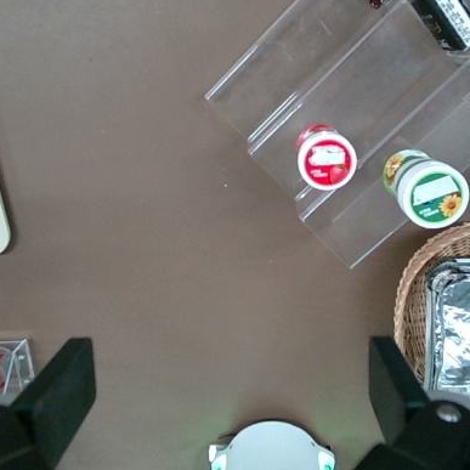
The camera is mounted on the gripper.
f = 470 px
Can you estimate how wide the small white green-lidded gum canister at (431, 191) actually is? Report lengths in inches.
Roughly 2.1 in
